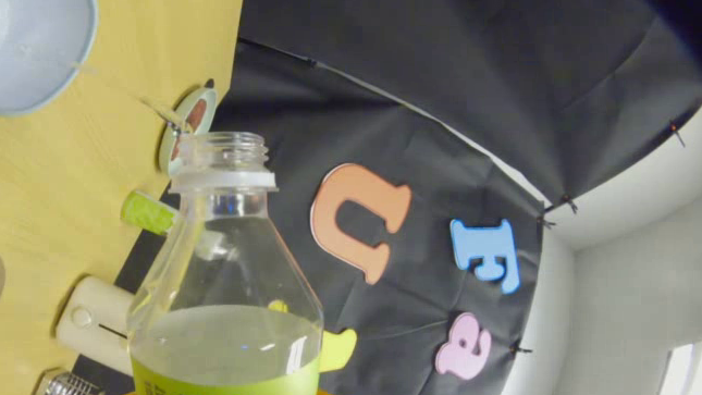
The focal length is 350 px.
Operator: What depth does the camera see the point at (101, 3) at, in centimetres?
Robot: 23.7
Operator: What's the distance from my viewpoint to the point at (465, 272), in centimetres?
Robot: 109.4
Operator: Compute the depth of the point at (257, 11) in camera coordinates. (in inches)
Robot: 33.2
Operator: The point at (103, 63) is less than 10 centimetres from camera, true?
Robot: nope
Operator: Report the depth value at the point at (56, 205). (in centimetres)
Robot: 33.7
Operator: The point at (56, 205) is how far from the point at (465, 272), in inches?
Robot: 43.6
